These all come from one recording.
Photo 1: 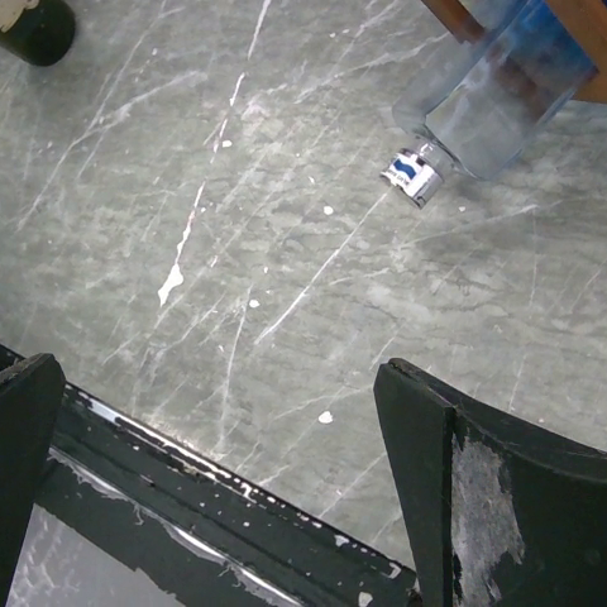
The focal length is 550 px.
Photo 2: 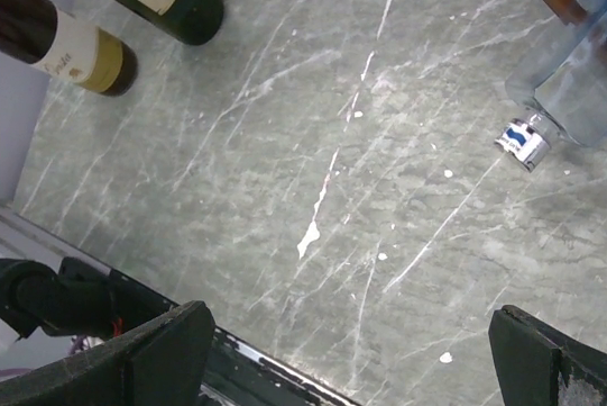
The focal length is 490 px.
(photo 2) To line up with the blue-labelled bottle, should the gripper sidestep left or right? Right.
